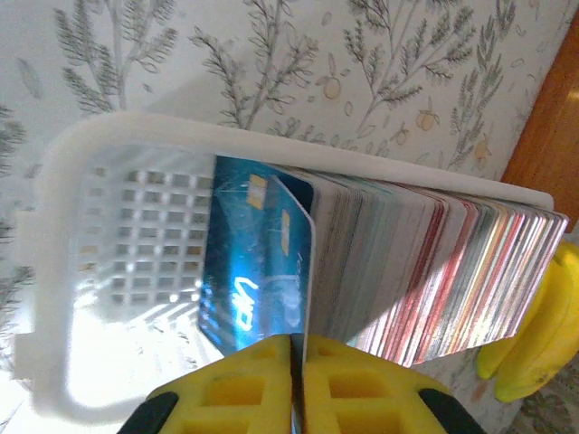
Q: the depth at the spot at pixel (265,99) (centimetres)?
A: ~14.4 cm
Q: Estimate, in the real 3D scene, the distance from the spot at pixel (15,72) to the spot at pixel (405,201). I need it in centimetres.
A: ~12.9 cm
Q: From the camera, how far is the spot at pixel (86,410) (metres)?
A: ~0.112 m
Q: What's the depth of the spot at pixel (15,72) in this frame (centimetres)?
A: ~10.3 cm
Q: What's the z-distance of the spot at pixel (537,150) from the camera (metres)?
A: ~0.240 m
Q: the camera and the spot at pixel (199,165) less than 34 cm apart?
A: yes
